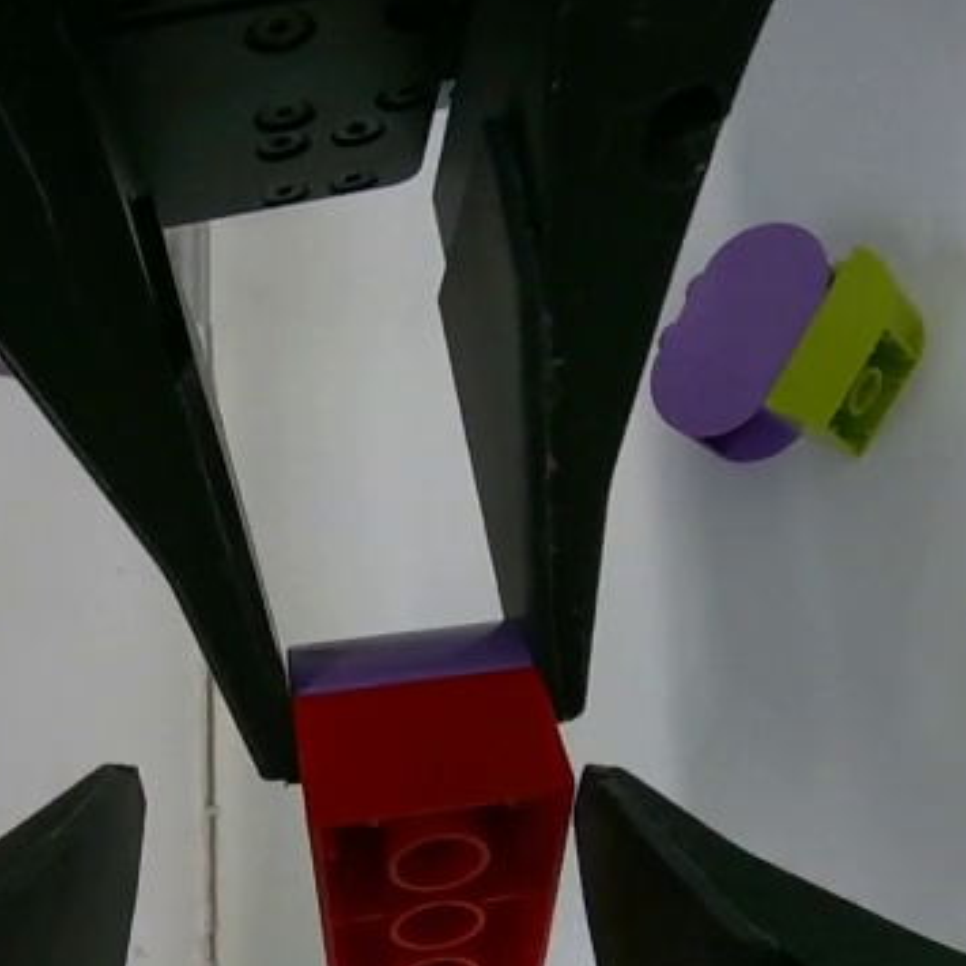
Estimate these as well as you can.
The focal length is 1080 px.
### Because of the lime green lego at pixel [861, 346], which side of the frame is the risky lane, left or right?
right

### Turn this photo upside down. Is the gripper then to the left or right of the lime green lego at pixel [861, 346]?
right

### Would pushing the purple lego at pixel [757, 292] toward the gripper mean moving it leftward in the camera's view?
yes

